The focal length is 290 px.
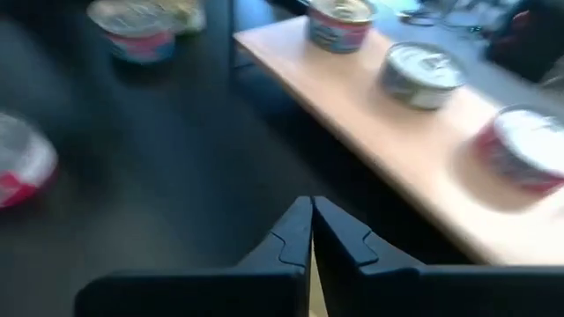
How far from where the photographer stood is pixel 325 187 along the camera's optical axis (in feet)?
0.927

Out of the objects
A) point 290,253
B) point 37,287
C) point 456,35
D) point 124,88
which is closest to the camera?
point 290,253

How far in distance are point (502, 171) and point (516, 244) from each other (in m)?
0.069

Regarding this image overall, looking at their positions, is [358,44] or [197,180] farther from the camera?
[358,44]

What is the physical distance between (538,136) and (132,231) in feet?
1.179

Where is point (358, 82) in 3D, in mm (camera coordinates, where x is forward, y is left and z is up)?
(329, -79, 89)

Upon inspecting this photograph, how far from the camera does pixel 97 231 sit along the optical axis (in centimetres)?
22.5

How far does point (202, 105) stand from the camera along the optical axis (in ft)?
1.091

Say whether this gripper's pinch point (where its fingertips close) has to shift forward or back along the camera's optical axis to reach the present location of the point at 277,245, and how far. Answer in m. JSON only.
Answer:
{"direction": "back", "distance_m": 0.041}

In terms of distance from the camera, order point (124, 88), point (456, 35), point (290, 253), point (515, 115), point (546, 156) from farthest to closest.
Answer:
point (456, 35) > point (124, 88) > point (515, 115) > point (546, 156) > point (290, 253)

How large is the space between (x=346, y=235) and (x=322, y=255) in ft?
0.058

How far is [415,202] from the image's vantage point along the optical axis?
244 mm

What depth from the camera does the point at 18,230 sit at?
217 mm

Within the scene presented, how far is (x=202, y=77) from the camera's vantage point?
365mm

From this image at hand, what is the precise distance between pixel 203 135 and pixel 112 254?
0.452 ft

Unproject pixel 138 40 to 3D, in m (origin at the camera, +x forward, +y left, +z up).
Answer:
(0.341, 0.180, 0.143)

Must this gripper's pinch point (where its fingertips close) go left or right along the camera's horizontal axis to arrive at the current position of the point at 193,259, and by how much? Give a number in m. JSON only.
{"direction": "left", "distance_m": 0.085}

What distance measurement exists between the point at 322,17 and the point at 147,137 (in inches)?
9.41

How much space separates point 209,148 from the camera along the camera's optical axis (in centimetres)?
29.3

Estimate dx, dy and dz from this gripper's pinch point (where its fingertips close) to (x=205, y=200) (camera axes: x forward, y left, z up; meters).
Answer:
(0.146, 0.085, -0.018)

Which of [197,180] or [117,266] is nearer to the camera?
[117,266]

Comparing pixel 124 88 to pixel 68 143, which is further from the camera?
pixel 124 88

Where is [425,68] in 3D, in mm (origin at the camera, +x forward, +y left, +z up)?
(299, -142, 96)

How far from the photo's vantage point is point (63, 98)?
30.9cm

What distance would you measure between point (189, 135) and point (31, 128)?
128 millimetres

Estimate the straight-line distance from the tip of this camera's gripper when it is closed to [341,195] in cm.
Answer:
17.5

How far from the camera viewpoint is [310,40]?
36.9 cm
